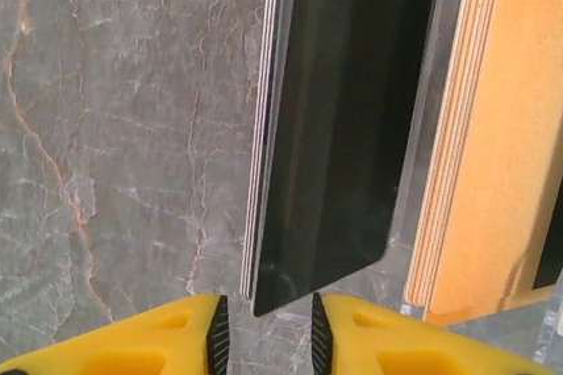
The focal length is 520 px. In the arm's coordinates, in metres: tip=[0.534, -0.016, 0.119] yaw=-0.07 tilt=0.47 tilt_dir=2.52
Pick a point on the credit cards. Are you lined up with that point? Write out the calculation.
Credit cards: at (341, 137)
Going straight down, the gripper lands at: (333, 231)
Gap right in the picture ≈ 0.002 m
Gap up in the picture ≈ 0.025 m
Picture right, in the arm's axes = (cos(yaw), sin(yaw)) = (cos(-0.07), sin(-0.07)) = (0.998, -0.070)
Picture up, in the arm's axes = (-sin(yaw), cos(yaw)) = (0.070, 0.998)
Move = gap right × picture right + gap up × picture up = 0.002 × (0.998, -0.070) + 0.025 × (0.070, 0.998) = (0.004, 0.025) m
Goal = tip + move = (0.534, -0.016) + (0.004, 0.025) = (0.538, 0.009) m
Distance to move = √(0.004² + 0.025²) = 0.025 m
Lined up (within 0.02 m)? 0.025 ≥ 0.02, so no
